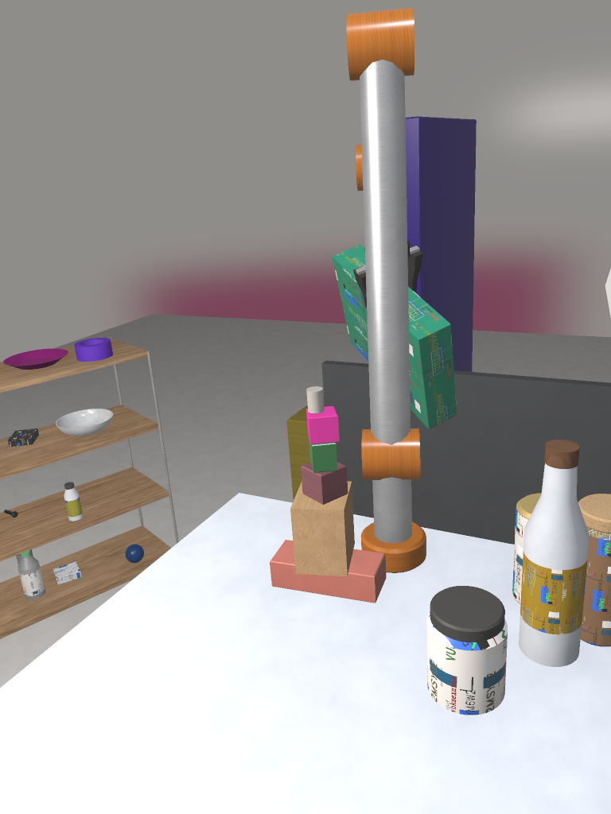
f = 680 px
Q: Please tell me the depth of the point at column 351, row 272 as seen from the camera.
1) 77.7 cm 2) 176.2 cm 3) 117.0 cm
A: 3
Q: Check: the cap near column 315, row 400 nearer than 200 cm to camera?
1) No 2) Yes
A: 2
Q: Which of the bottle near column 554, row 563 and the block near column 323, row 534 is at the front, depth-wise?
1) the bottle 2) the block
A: 1
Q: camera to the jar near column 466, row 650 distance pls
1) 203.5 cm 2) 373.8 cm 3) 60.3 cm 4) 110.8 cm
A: 3
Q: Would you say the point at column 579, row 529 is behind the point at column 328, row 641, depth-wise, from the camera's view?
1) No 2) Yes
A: 1
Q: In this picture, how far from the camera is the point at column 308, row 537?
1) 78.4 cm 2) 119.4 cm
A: 1
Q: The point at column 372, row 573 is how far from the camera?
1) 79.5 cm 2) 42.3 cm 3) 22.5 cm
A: 1
